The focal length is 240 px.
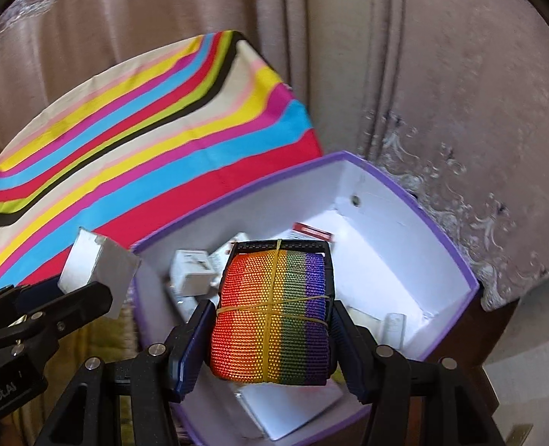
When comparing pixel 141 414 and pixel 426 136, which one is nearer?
pixel 141 414

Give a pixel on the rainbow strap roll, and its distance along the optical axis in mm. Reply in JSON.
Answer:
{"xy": [274, 314], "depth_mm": 104}

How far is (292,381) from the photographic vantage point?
0.270 ft

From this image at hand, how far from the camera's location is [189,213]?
239mm

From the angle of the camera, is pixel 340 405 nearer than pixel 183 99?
Yes

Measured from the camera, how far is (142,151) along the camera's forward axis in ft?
1.17

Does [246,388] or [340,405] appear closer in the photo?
[340,405]

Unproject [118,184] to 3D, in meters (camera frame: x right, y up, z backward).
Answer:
(-0.240, 0.064, -0.303)

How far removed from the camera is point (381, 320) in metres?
0.27

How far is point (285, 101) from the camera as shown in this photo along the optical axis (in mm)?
342

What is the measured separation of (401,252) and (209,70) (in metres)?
0.53

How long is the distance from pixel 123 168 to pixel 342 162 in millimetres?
343

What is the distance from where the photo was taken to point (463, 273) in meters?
0.19

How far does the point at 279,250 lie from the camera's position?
13.3cm

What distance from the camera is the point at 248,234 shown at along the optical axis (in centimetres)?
31.0

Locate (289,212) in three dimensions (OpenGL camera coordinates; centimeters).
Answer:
(2.0, 1.5, -32.6)

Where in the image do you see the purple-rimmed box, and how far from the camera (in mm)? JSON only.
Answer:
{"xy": [461, 269], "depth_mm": 189}

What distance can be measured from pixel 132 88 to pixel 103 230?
49.1cm

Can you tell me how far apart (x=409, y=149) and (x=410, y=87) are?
249mm
